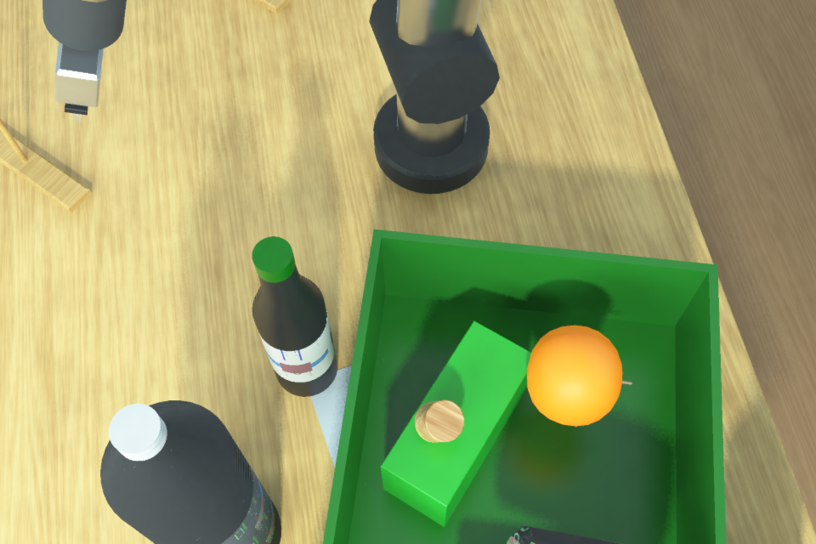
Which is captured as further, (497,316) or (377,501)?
(497,316)

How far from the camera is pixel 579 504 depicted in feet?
2.685

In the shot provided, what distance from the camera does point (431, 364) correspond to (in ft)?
2.887

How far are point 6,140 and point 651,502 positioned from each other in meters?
0.757

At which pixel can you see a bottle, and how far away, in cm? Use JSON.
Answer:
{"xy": [184, 478], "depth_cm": 56.9}

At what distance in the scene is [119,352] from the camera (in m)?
0.892

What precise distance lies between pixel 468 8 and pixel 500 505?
432 millimetres

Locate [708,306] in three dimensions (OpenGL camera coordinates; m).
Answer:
(0.255, -0.029, -0.780)

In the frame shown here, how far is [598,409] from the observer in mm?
739

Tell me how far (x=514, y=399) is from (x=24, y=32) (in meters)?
0.720

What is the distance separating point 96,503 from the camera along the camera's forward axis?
82.7 centimetres

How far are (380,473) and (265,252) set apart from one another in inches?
10.39

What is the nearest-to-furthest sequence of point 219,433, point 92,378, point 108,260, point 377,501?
1. point 219,433
2. point 377,501
3. point 92,378
4. point 108,260

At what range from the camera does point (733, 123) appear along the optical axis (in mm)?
1984

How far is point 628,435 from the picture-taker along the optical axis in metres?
0.846

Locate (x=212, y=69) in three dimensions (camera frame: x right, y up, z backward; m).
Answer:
(-0.222, 0.231, -1.048)

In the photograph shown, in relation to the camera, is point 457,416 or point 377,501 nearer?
point 457,416

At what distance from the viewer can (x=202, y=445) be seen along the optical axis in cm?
58.2

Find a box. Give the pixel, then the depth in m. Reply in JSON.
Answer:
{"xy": [485, 409], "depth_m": 0.775}
